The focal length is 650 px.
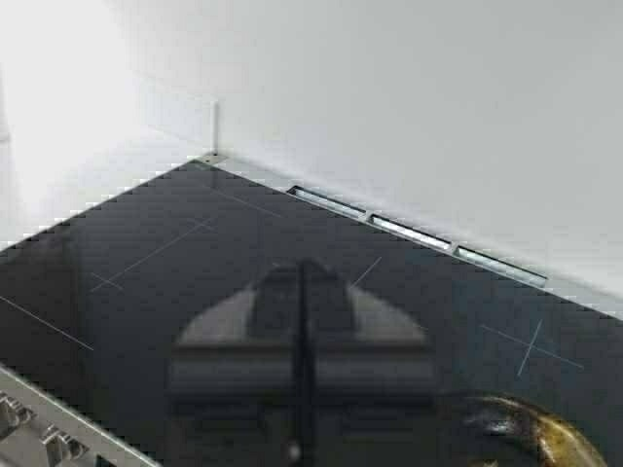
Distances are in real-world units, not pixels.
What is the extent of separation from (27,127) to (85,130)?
8.5 cm

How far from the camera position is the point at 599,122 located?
0.767 metres

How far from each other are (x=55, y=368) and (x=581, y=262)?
0.648 m

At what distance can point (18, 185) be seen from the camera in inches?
34.02

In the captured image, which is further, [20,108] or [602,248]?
[20,108]

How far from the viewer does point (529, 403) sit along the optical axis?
630 mm

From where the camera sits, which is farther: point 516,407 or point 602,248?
point 602,248

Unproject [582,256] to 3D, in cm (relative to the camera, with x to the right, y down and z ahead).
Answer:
(34.9, 0.6, 85.3)

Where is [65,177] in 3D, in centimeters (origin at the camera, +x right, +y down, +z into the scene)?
(-34.8, -10.4, 91.2)

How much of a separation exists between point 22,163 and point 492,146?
65.0 centimetres

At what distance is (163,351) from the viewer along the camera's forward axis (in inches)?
25.07

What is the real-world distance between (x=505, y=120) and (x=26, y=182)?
2.074 feet

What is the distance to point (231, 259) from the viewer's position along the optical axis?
30.62 inches

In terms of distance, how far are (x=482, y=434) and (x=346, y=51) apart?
499mm

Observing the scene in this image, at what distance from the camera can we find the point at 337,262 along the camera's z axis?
2.666ft

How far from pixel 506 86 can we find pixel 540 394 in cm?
36.4

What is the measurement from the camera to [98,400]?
57.4cm

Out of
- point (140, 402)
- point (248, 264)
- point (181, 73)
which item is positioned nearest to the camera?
point (140, 402)

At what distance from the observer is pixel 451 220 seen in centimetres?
89.9

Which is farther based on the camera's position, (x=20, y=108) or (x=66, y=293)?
(x=20, y=108)

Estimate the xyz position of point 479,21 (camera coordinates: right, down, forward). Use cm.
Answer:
(19.2, -26.9, 76.3)

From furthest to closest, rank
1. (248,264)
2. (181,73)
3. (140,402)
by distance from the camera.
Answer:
1. (181,73)
2. (248,264)
3. (140,402)

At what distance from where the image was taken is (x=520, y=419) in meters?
0.623
